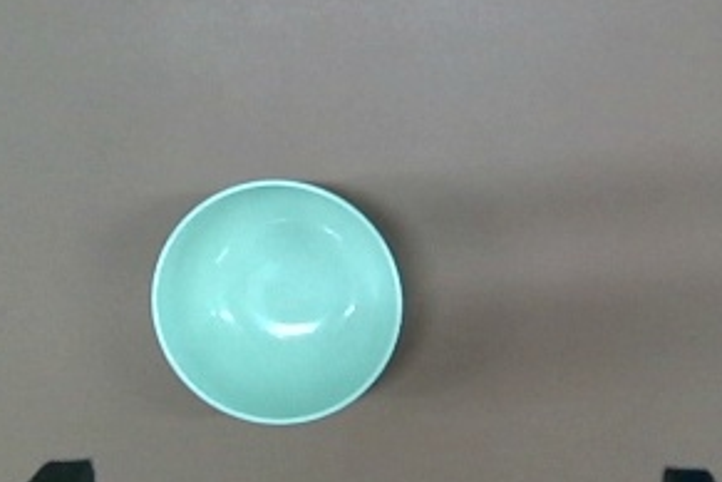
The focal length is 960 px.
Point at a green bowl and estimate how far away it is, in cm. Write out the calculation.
Pixel: (276, 284)
Edge pixels: (152, 303), (400, 303)
Apparent size = 400 - 152 = 248 px
Physical size ≈ 13.3 cm
Distance = focal length × physical size / apparent size = 960 × 13.3 / 248 = 51.5 cm
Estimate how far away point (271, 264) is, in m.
0.556
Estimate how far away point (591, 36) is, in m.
0.550
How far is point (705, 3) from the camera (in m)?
0.549
